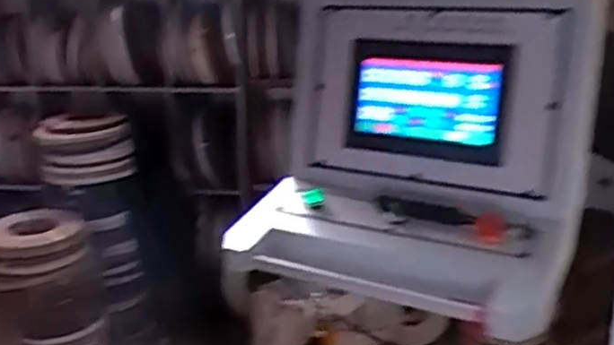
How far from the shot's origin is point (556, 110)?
41.78 inches

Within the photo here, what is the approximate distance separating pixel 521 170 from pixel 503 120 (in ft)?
0.285

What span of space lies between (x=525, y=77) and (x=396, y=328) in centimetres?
197.6

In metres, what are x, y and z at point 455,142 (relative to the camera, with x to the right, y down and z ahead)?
(0.249, -0.050, 1.138)

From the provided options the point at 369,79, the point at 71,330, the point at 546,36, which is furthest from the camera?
the point at 71,330

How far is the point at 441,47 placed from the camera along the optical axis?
3.773ft

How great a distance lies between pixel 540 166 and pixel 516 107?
102 millimetres

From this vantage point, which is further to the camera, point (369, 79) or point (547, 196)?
point (369, 79)

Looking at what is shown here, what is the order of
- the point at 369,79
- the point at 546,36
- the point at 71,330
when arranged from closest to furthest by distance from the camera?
the point at 546,36 < the point at 369,79 < the point at 71,330

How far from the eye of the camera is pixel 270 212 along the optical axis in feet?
3.899

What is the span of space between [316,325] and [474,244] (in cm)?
188.7

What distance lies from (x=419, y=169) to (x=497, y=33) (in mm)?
262

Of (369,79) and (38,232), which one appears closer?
(369,79)

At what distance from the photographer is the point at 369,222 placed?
1097 millimetres

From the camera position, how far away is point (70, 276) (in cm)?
268.7

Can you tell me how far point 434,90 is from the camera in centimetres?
114.5

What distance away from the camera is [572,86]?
1.055 m

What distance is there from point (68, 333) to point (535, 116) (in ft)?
7.104

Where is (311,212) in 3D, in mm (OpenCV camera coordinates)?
(7, 71, 1179)

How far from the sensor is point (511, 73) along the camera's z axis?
3.574 ft

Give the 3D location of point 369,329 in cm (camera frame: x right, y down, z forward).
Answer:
(26.3, 66.6, 286.5)

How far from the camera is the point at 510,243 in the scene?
1004mm
